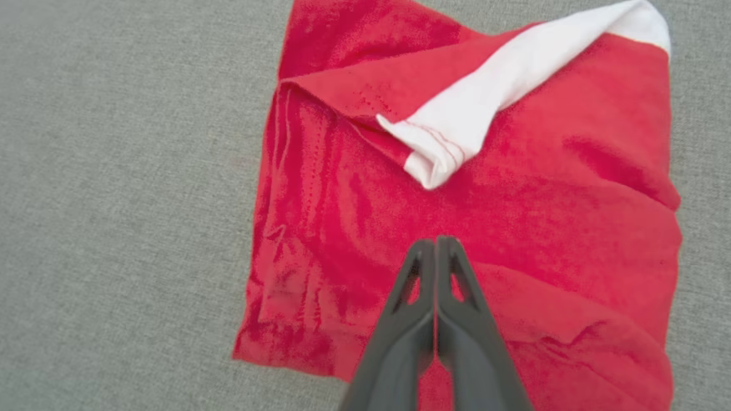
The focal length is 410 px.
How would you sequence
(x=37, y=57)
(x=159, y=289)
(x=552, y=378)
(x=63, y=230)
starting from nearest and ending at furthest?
(x=552, y=378)
(x=159, y=289)
(x=63, y=230)
(x=37, y=57)

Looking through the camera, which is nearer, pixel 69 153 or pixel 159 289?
pixel 159 289

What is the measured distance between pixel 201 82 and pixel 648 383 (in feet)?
0.871

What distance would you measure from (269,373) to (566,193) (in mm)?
142

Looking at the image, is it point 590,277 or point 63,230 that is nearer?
point 590,277

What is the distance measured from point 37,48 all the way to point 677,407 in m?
0.439

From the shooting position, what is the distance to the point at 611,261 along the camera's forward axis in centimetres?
12.9

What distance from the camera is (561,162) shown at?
13.2 cm

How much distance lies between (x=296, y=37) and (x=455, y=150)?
3.01 inches

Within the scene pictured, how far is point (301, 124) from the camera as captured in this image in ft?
0.516

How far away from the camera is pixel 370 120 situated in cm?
14.0

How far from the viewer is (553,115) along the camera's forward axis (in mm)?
137

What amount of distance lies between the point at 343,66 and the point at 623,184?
0.112 m

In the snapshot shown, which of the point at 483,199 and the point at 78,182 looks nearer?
the point at 483,199

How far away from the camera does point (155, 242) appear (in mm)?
221

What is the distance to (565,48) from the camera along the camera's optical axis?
0.142 meters

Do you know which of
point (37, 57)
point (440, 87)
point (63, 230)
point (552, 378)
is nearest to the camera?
point (552, 378)

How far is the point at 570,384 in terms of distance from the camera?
0.389 feet

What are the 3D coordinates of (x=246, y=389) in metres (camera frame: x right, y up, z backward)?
(-0.051, -0.080, -0.182)

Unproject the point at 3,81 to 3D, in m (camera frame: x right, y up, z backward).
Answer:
(-0.257, 0.089, -0.316)

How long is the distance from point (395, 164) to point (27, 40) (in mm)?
338

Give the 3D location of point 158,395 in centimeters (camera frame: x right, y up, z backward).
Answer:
(-9.3, -8.6, -19.3)

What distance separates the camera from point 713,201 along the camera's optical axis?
15.6cm
